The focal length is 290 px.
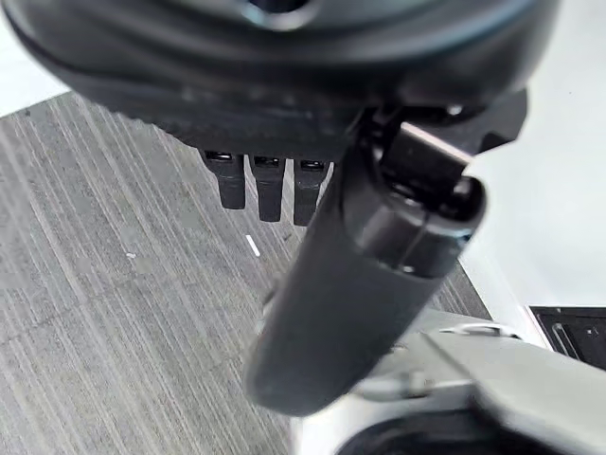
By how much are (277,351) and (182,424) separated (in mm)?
639

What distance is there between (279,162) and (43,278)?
2.291 feet

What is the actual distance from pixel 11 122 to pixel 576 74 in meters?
0.97

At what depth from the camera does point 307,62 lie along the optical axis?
4.3 cm

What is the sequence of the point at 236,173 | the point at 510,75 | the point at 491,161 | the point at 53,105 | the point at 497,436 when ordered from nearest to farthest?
the point at 510,75 → the point at 497,436 → the point at 236,173 → the point at 491,161 → the point at 53,105

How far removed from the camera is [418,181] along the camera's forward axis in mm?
54

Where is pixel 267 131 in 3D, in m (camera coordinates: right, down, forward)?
(-0.010, -0.022, 0.059)

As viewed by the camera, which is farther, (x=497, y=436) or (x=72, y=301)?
(x=72, y=301)

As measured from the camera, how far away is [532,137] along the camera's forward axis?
1.368ft

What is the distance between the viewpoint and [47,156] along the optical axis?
59.0 centimetres

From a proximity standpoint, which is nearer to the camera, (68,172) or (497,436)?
(497,436)

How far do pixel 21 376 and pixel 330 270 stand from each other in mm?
772

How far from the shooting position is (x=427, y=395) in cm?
9.2

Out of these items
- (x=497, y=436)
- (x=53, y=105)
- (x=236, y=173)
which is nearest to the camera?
(x=497, y=436)

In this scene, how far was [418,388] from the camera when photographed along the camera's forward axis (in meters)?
0.09

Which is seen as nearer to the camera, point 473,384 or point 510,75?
point 510,75

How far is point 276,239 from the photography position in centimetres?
64.4

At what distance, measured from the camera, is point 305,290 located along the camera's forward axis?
0.220ft

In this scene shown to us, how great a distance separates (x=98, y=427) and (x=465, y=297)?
0.80 m

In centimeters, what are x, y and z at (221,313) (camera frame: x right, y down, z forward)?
(-20.1, 15.8, 60.4)

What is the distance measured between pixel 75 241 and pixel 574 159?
86.3cm

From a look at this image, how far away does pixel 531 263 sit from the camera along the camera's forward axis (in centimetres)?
53.4

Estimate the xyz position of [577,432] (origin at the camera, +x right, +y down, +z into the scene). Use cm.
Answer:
(6.4, 4.8, 6.9)
